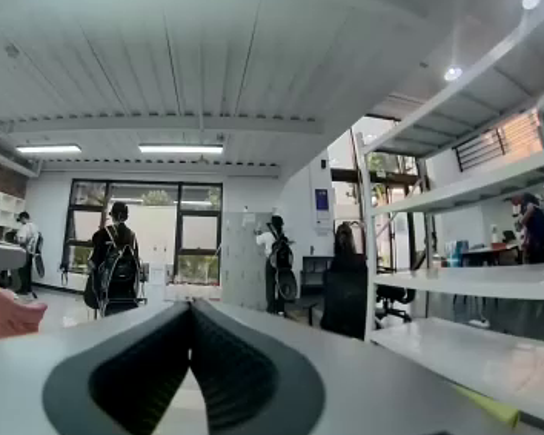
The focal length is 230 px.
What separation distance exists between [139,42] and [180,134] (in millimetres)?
1836

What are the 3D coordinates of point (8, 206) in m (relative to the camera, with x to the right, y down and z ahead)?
(-4.958, -0.038, 2.592)

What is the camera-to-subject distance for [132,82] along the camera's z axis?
1.846m

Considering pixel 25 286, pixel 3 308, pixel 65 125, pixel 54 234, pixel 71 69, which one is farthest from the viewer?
pixel 54 234

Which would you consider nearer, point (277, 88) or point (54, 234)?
point (277, 88)

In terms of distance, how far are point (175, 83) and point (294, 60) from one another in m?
1.224

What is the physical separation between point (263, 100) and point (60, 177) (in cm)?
460.3

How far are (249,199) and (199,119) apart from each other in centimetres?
225.5

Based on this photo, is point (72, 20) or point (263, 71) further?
point (263, 71)

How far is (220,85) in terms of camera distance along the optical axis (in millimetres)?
2183

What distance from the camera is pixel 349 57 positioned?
1.975 meters

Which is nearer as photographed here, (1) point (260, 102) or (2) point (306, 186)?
(1) point (260, 102)

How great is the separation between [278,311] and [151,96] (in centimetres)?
349.2

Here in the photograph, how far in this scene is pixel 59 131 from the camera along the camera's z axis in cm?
213.7

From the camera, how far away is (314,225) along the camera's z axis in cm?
495.4

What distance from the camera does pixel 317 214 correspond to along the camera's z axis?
500.9cm

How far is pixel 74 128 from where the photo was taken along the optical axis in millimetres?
2184

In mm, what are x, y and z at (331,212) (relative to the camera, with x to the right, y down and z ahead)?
(1241, -87, 5100)

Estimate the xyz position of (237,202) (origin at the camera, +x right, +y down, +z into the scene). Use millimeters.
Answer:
(-675, -301, 4635)

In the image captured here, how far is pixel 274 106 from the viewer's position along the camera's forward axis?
8.911 feet

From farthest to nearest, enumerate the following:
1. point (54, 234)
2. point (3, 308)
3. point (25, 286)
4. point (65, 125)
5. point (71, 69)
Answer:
point (54, 234), point (25, 286), point (65, 125), point (71, 69), point (3, 308)

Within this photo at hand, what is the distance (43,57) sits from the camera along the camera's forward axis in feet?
3.712

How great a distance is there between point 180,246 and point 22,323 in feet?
11.195
